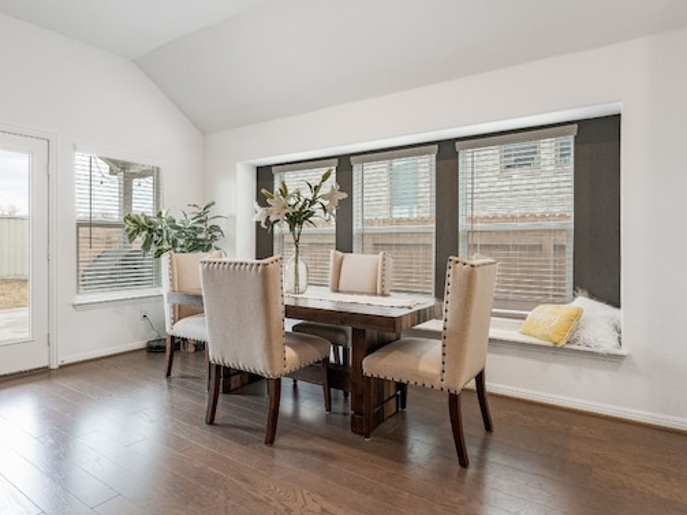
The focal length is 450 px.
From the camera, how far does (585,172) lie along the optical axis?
3303mm

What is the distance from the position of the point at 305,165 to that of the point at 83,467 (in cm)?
344

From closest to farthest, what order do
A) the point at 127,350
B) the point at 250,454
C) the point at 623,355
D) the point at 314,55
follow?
the point at 250,454 → the point at 623,355 → the point at 314,55 → the point at 127,350

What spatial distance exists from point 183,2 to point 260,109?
1.28 m

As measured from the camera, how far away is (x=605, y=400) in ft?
9.60

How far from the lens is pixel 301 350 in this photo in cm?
270

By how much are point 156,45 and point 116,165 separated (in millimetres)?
1237

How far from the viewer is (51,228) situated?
13.0 ft

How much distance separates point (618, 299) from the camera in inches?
128

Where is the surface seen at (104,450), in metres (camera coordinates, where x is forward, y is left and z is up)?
(2.41, 1.28, -1.03)

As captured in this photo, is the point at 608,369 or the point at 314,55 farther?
the point at 314,55

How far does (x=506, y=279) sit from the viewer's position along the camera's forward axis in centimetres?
368

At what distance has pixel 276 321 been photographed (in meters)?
2.47

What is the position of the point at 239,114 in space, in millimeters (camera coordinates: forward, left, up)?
(4751, 1112, 1536)

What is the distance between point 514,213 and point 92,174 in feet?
12.7

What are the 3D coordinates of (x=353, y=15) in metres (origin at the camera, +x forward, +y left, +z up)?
(3.31, -0.07, 1.80)

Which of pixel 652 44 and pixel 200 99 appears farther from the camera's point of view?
pixel 200 99

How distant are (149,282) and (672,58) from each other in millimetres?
4842

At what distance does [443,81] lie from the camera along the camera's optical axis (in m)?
3.54

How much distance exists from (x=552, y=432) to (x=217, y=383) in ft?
6.64

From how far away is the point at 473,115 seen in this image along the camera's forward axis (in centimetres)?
342

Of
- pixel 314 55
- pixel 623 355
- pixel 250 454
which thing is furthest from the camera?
pixel 314 55

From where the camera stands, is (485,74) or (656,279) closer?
(656,279)
